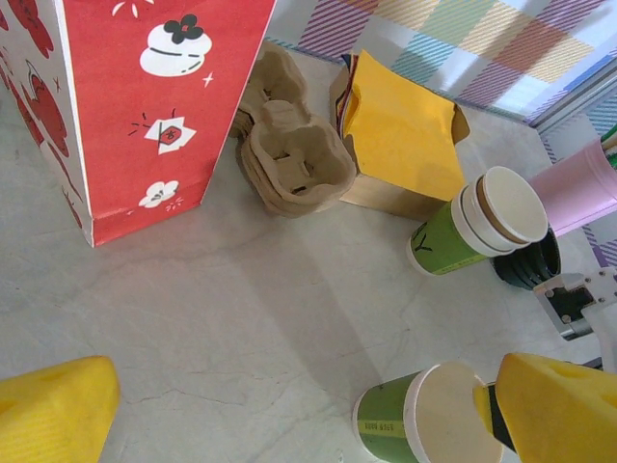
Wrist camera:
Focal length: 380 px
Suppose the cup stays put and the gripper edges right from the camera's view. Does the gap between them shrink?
yes

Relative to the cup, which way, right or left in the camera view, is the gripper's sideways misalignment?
left

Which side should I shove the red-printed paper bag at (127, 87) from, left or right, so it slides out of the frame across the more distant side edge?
left

